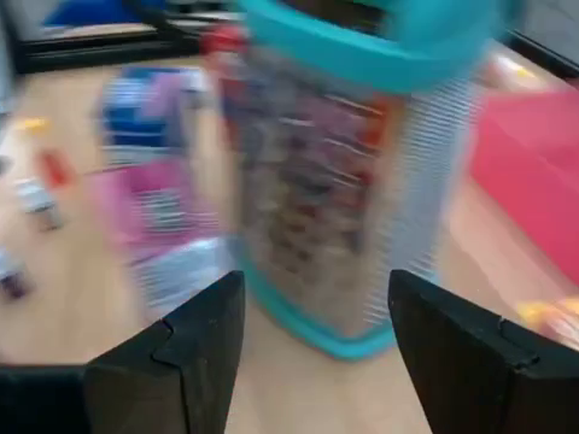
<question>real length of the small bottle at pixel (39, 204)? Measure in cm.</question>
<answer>4.8 centimeters.</answer>
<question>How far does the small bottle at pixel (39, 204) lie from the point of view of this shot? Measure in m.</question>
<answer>0.320 meters.</answer>
